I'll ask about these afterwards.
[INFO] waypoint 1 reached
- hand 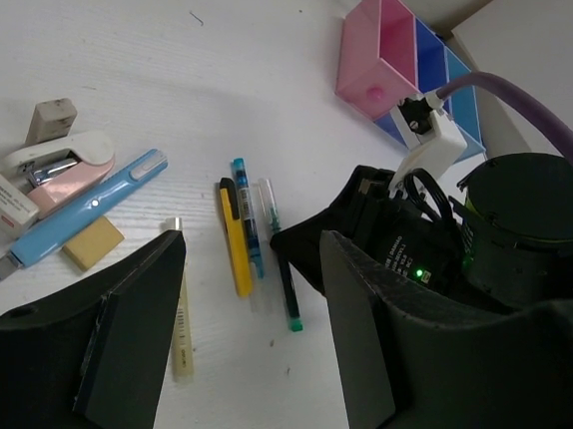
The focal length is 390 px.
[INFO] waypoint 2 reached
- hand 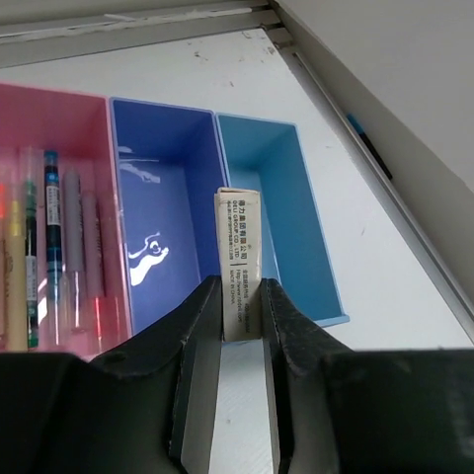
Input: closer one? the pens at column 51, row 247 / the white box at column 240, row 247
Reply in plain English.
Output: The white box is closer to the camera.
